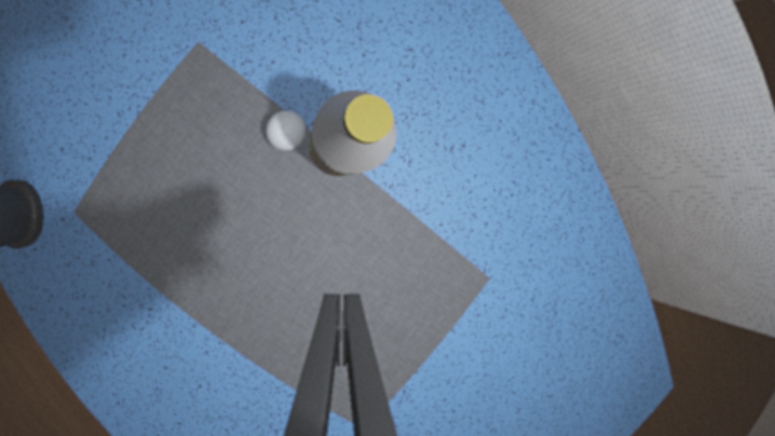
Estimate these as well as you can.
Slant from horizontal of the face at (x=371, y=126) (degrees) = 0
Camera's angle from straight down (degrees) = 14
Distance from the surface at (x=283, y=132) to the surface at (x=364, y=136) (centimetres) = 17.0
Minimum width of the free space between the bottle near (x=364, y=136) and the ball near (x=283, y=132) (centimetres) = 0.6
